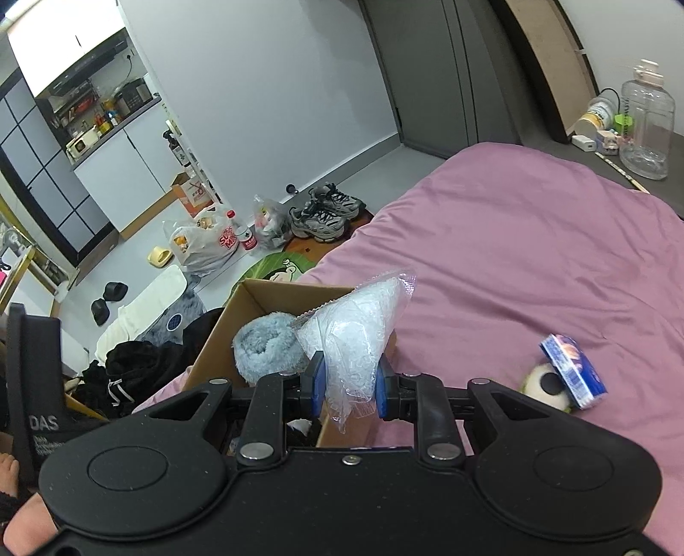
Comparing how far the surface at (361, 269) and the surface at (582, 78) are from the camera, the farther is the surface at (582, 78).
For the surface at (412, 132) versus the surface at (470, 128), the deeper object is the surface at (412, 132).
The estimated depth of the surface at (437, 142) from the camera is 52.8 inches.
Seen from the camera, the surface at (128, 200) lies at a depth of 73.4 inches.
Along the camera's viewing axis, the surface at (209, 306) is 45.9 inches out.
